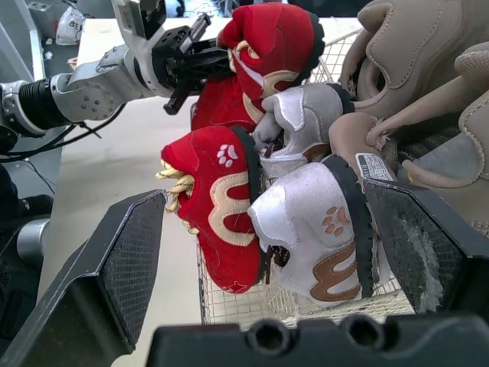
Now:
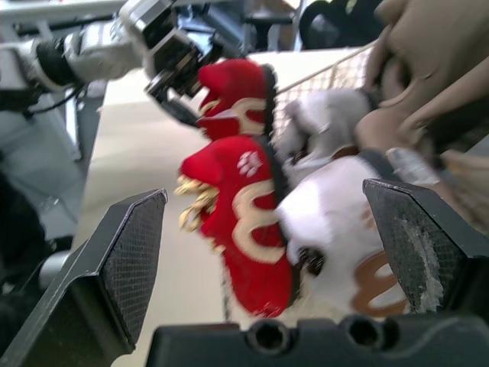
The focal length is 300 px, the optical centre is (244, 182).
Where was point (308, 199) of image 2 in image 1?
[277, 203]
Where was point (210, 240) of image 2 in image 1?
[186, 222]
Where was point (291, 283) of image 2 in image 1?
[260, 263]
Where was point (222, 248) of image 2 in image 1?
[197, 230]
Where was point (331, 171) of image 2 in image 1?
[299, 178]
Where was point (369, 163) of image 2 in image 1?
[334, 171]
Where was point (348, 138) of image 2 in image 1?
[320, 137]
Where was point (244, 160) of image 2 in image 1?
[222, 152]
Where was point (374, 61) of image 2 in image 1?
[353, 59]
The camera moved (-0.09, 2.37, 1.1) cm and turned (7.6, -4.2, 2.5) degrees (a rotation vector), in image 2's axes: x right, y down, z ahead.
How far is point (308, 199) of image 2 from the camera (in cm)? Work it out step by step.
Same point in image 1: (277, 203)
Lens distortion: small
With the camera's turn undone = (277, 203) rotated by (-7.6, 4.2, -2.5) degrees = (302, 242)
Disparity in y = 242 − 199 = 43 px
Pixels from centre = 242 − 182 = 60 px
Depth = (focal length × move down − pixels from centre × move ahead) / disparity = (300 × 2.37 − 60 × 1.1) / 43 = (711 − 66) / 43 = 645 / 43 = 15.0 cm
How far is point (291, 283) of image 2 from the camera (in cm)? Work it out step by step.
Same point in image 1: (260, 263)
Lens distortion: small
With the camera's turn undone = (260, 263) rotated by (-7.6, 4.2, -2.5) degrees = (288, 307)
Disparity in y = 307 − 283 = 24 px
Pixels from centre = 307 − 182 = 125 px
Depth = (focal length × move down − pixels from centre × move ahead) / disparity = (300 × 2.37 − 125 × 1.1) / 24 = (711 − 137.5) / 24 = 573.5 / 24 = 23.9 cm
